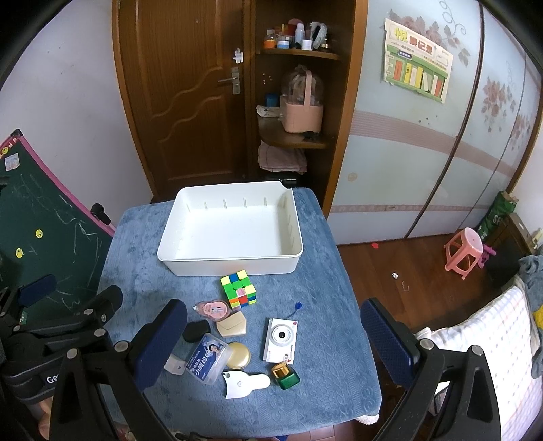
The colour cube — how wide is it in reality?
For the colour cube, the width is 5.4 centimeters.
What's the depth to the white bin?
The camera is separated from the white bin by 54.8 centimeters.
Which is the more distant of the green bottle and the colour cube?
Depth comparison of the green bottle and the colour cube: the farther is the colour cube.
